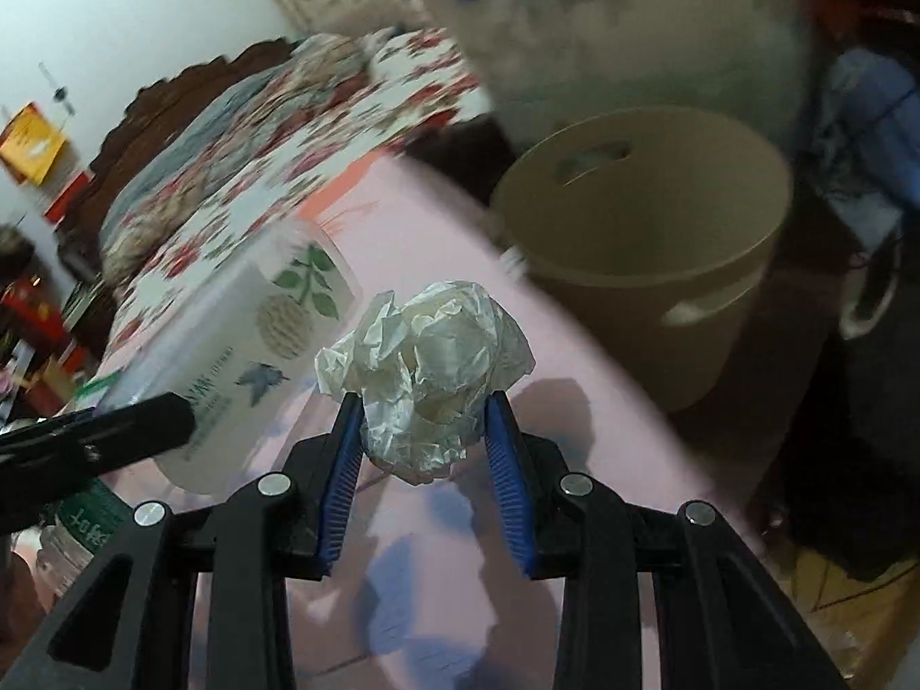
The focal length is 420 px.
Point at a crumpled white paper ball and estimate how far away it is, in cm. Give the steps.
Pixel: (425, 366)
Edge pixels: (365, 311), (483, 431)
Size in the image = sqrt((483 - 365)^2 + (431 - 311)^2) = 168 px
Physical size ≈ 4.6 cm
Distance = focal length * physical size / size in the image = 420 * 4.6 / 168 = 11.5 cm
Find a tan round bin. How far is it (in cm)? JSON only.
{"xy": [650, 239], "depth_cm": 34.8}
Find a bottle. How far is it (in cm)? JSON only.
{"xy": [240, 354], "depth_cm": 15.2}
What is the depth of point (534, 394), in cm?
16.5
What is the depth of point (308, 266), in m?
0.175
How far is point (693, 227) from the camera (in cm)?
30.9
